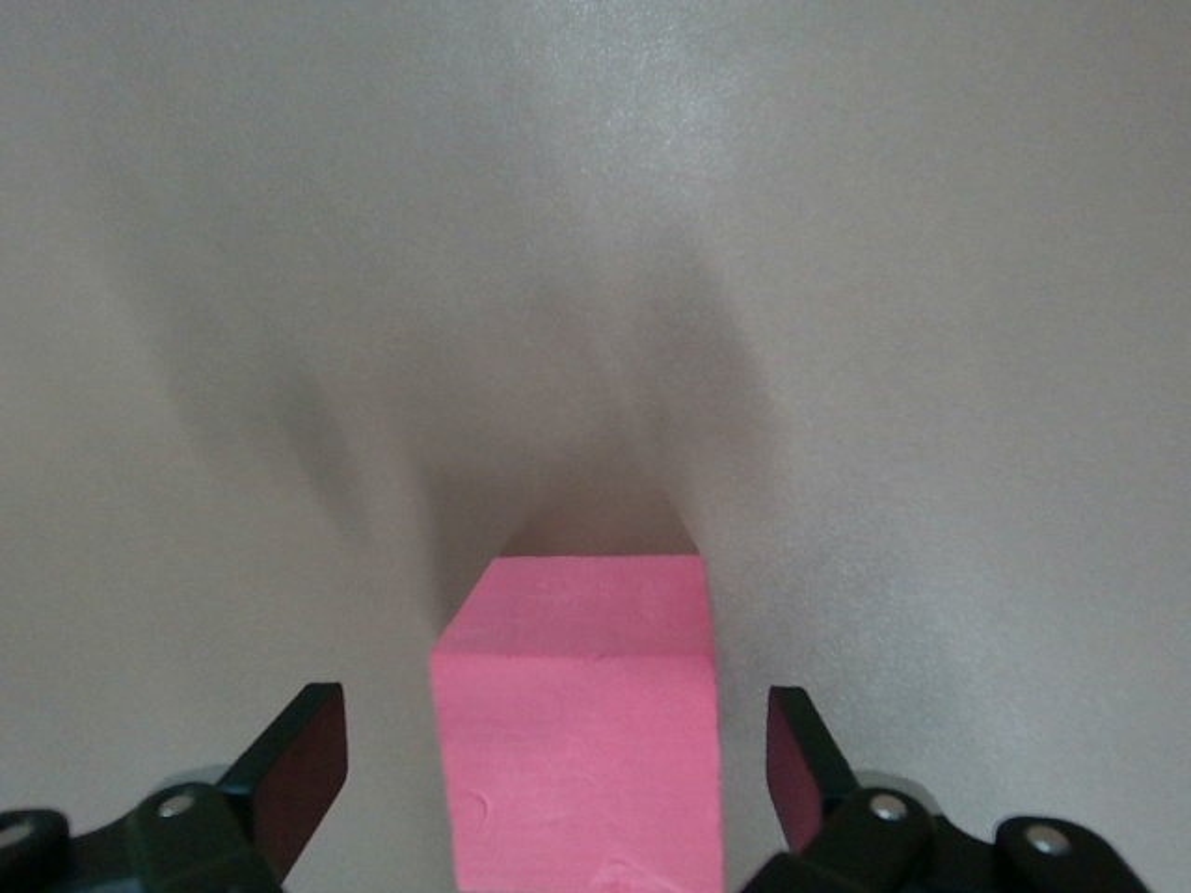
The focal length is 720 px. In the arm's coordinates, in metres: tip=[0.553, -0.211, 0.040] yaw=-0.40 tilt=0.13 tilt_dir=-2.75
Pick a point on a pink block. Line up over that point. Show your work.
Pink block: at (572, 668)
Going straight down, the gripper lands at: (556, 727)
Offset right in the picture ≈ 0.006 m
Offset up in the picture ≈ 0.020 m
Picture right, in the arm's axes = (cos(yaw), sin(yaw)) = (cos(-0.40), sin(-0.40)) = (0.921, -0.389)
Picture up, in the arm's axes = (-sin(yaw), cos(yaw)) = (0.389, 0.921)
Move = offset right × picture right + offset up × picture up = 0.006 × (0.921, -0.389) + 0.020 × (0.389, 0.921) = (0.013, 0.016) m
Target = tip + move = (0.553, -0.211) + (0.013, 0.016) = (0.566, -0.195) m
Length of the move = √(0.013² + 0.016²) = 0.021 m
Lined up before the move (within 0.02 m)? 0.021 ≥ 0.02, so no
